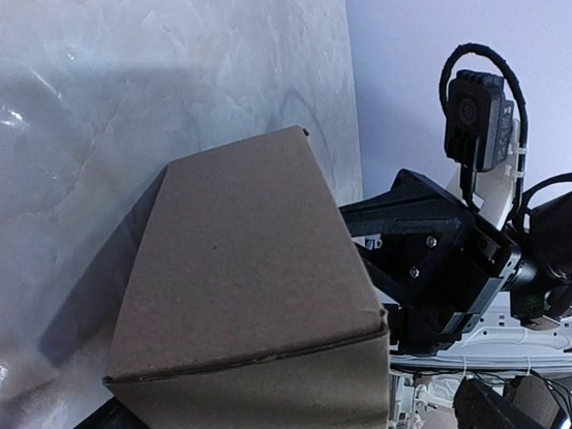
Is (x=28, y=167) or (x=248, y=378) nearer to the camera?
(x=248, y=378)

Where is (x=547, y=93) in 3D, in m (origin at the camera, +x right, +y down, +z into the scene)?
(0.443, -0.211, 0.488)

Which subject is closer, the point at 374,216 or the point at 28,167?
the point at 28,167

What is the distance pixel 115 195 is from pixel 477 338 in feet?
1.61

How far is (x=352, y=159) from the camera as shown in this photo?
522mm

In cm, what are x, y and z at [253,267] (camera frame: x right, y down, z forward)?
(-0.8, 1.3, 8.7)

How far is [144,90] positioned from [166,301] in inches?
3.84

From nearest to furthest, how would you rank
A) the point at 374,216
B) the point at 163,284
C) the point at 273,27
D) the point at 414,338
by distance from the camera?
the point at 163,284 → the point at 374,216 → the point at 273,27 → the point at 414,338

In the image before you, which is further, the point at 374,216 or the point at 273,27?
the point at 273,27

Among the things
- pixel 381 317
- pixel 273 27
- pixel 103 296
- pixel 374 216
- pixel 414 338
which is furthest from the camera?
pixel 414 338

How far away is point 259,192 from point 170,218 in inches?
1.18

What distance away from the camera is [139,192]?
5.53 inches

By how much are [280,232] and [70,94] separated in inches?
3.39

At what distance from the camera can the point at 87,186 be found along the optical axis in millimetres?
115

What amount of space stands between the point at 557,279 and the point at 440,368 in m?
0.59

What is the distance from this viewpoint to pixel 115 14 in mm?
119

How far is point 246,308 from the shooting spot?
0.08 meters

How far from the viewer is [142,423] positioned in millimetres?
91

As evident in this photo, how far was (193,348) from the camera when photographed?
0.228 ft

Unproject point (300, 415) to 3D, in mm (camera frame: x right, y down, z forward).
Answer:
(3, 47, 78)

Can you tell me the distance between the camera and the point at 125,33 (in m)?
0.13

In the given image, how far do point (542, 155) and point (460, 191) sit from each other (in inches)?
18.33

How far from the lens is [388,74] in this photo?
23.03 inches
